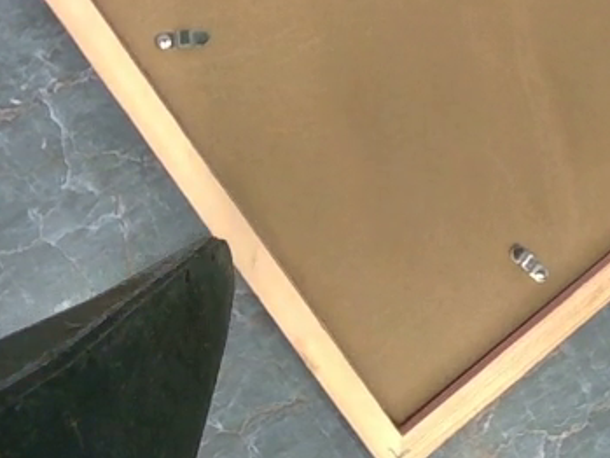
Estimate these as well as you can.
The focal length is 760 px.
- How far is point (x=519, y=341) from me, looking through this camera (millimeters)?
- approx. 356 mm
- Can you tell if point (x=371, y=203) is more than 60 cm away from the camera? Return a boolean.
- false
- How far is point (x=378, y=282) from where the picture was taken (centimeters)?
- approx. 36.4 cm
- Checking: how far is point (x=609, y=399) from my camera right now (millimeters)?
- approx. 378 mm
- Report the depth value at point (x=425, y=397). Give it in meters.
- approx. 0.366 m
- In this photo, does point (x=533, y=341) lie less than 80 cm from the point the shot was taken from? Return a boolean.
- true
